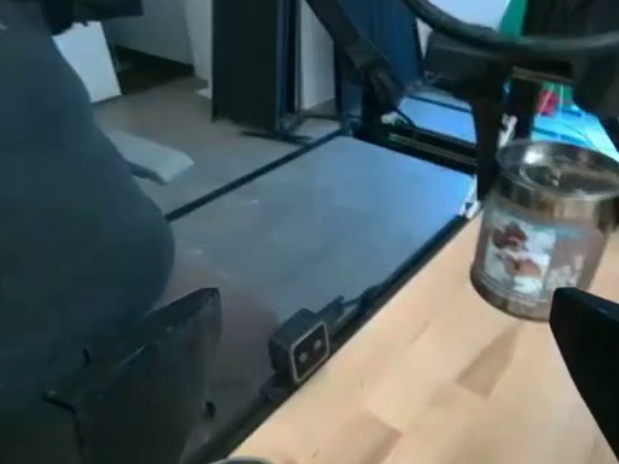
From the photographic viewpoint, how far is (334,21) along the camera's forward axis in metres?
0.759

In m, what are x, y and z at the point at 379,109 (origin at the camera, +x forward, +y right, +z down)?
(0.770, 0.121, -0.208)

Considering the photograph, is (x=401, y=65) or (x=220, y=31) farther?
(x=401, y=65)

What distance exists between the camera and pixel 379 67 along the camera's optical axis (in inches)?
29.01

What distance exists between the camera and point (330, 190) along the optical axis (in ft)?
7.514

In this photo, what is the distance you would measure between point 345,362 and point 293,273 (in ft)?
4.530

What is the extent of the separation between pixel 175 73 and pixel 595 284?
3.852 metres

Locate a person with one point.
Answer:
[2,213]

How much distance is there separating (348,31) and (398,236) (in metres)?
1.297

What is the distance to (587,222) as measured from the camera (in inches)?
9.22

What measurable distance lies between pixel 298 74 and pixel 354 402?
8.985 ft

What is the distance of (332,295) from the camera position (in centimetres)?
168.2

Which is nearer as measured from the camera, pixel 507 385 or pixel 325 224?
pixel 507 385

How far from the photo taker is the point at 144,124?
3.100 metres

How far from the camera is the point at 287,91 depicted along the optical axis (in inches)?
113.35

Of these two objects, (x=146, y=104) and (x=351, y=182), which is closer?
(x=351, y=182)

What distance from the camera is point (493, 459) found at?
0.340m

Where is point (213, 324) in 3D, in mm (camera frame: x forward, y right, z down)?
(104, -21, 20)
